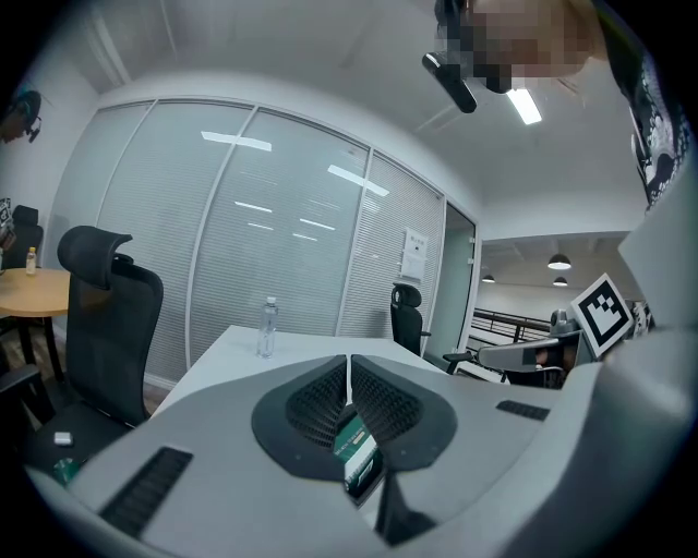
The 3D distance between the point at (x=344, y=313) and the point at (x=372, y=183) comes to 115.9 centimeters.
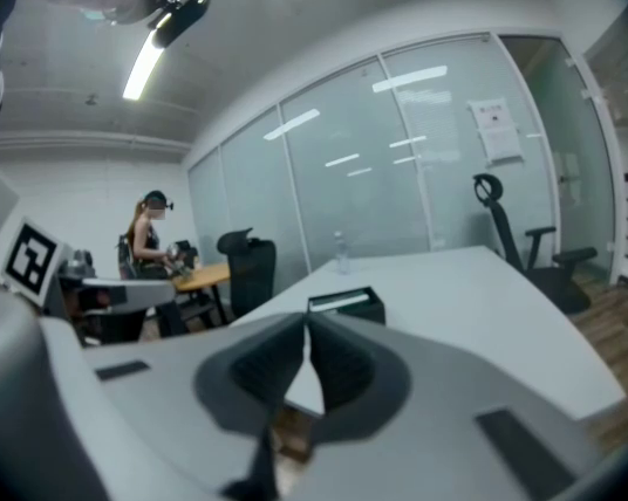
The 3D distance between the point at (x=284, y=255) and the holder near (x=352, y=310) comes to 151.5 centimeters.
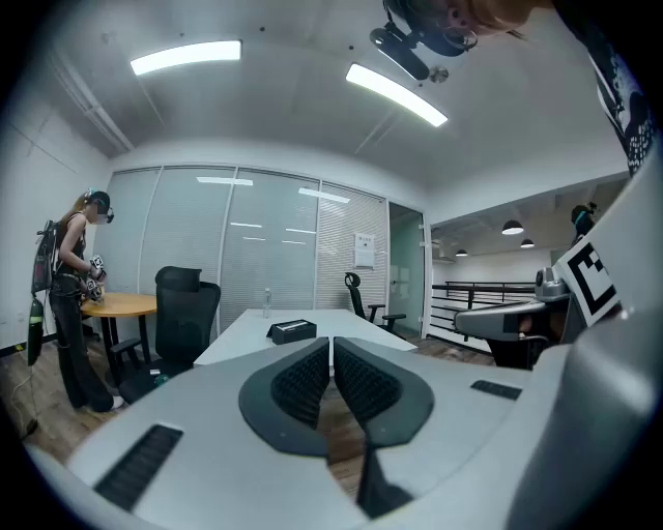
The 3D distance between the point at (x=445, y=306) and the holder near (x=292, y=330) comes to 342.2 centimeters.
